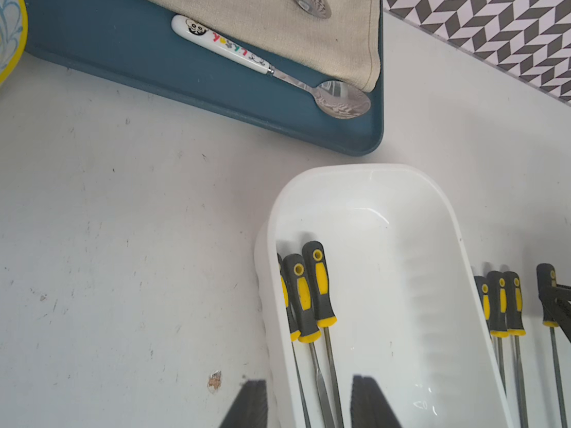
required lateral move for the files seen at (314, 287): Right
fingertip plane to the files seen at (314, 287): 0.145 m
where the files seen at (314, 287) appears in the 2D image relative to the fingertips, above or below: Above
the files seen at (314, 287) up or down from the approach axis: Down
